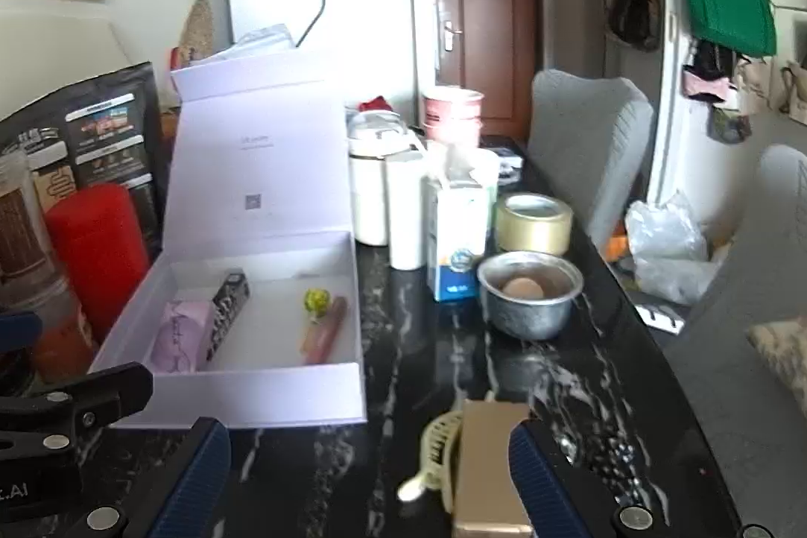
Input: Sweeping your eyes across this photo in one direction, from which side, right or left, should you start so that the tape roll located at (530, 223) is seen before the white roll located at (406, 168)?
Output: Right.
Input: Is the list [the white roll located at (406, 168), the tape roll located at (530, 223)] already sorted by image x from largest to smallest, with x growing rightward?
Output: No.
